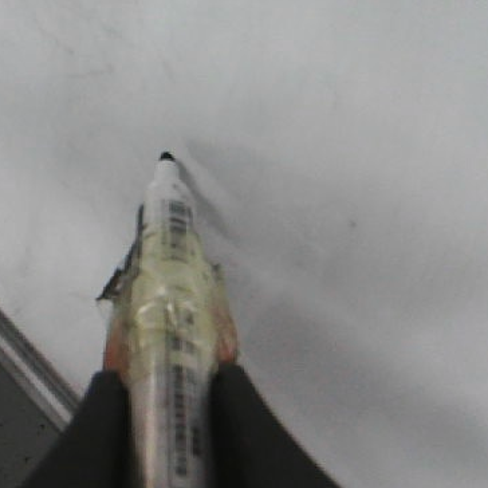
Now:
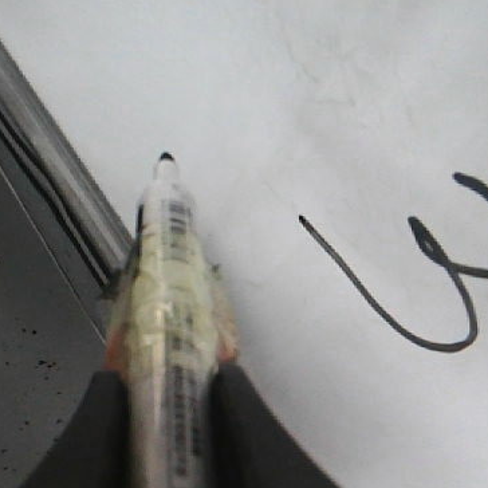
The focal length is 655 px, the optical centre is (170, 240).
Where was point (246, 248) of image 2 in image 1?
[67, 255]
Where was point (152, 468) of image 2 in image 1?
moved
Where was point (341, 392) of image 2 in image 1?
hidden
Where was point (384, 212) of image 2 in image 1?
hidden
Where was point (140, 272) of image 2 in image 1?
moved
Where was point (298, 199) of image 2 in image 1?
[96, 190]
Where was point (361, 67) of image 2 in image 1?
[107, 25]
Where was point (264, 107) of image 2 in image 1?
[34, 94]
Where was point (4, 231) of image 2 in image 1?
out of view
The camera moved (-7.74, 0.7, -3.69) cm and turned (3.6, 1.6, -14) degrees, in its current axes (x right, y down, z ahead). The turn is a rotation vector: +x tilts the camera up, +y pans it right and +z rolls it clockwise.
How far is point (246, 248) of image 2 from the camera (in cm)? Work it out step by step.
Same point in image 1: (67, 255)
Lens distortion: small
Corrected for the turn = (67, 255) rotated by (-3.6, -1.6, 14) degrees = (42, 268)
Parallax in x = 42 - 246 = -204 px
Pixels from centre = 42 - 170 = -128 px
Depth = (focal length * move right - pixels from centre * move ahead) / parallax = (655 * (-7.74) - (-128) * (-3.69)) / (-204) = (-5069.7 - 472.32) / (-204) = -5542.02 / (-204) = 27.2 cm
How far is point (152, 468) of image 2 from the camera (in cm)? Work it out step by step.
Same point in image 1: it moved, so can't triangulate
Depth by eye ~ 9.2 cm
